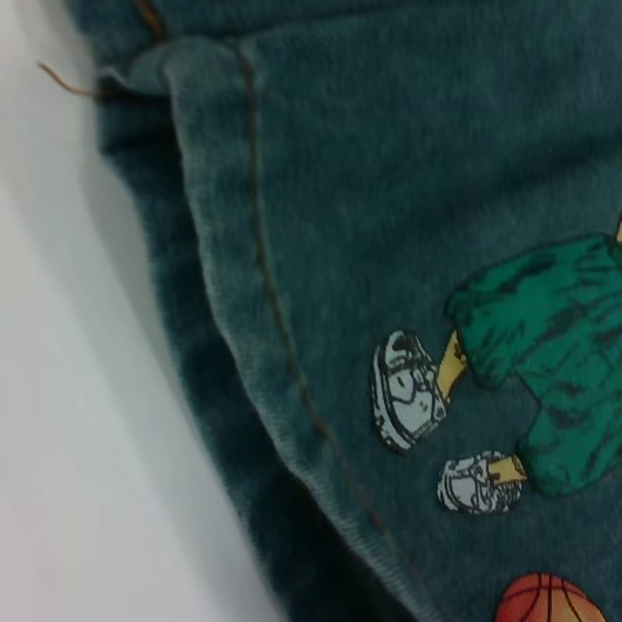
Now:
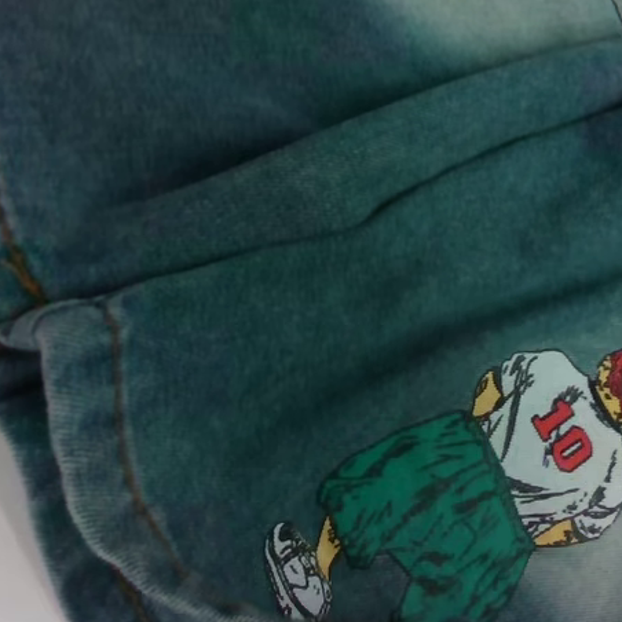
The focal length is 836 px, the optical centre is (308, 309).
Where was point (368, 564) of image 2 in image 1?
[496, 386]
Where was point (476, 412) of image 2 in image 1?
[621, 237]
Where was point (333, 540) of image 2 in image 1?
[460, 355]
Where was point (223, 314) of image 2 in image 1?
[362, 77]
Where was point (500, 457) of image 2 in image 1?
out of view
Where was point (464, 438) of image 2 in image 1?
[606, 263]
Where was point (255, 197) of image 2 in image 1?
out of view
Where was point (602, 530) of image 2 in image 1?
out of view
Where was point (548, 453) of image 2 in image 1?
out of view
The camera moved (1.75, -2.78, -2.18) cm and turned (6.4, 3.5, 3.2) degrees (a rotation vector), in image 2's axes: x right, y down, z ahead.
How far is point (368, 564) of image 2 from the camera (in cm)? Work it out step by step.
Same point in image 1: (496, 386)
Lens distortion: small
With the camera's turn undone = (496, 386) rotated by (-6.4, -3.5, -3.2) degrees = (452, 471)
Parallax in y = 471 - 564 = -93 px
Pixels from centre = 471 - 309 = 162 px
Depth = (focal length × move down - pixels from centre × move ahead) / parallax = (836 × (-2.78) - 162 × (-2.18)) / (-93) = (-2324.08 - (-353.16)) / (-93) = -1970.92 / (-93) = 21.2 cm
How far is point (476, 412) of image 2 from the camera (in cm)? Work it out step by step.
Same point in image 1: (621, 237)
Lens distortion: small
With the camera's turn undone = (621, 237) rotated by (-6.4, -3.5, -3.2) degrees = (561, 316)
Parallax in y = 316 - 412 = -96 px
Pixels from centre = 316 - 309 = 7 px
Depth = (focal length × move down - pixels from centre × move ahead) / parallax = (836 × (-2.78) - 7 × (-2.18)) / (-96) = (-2324.08 - (-15.26)) / (-96) = -2308.82 / (-96) = 24.1 cm
